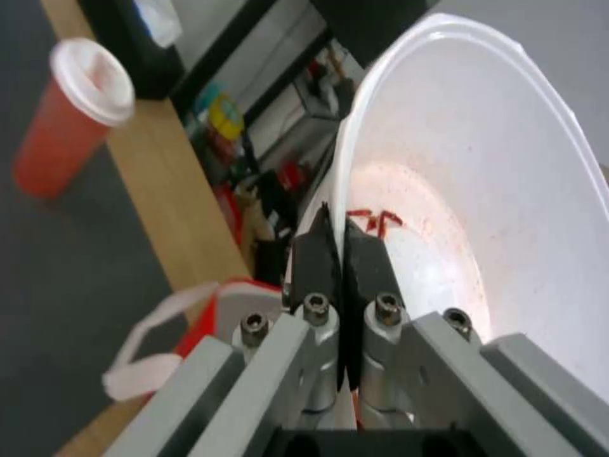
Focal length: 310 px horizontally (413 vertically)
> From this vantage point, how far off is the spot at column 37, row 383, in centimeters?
37.9 cm
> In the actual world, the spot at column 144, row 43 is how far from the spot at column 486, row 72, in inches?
25.4 in
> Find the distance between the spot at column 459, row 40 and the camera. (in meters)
0.168 m
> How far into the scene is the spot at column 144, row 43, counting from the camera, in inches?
24.2 in
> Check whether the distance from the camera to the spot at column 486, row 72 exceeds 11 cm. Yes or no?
Yes
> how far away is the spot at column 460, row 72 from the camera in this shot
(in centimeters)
18.2 cm
